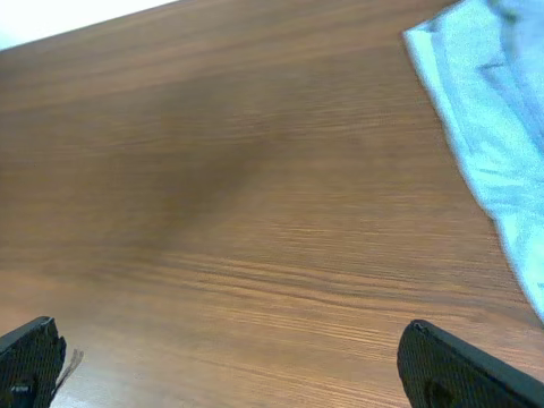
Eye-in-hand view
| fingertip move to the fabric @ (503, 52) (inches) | right: 10; up: 2; forward: 11 |
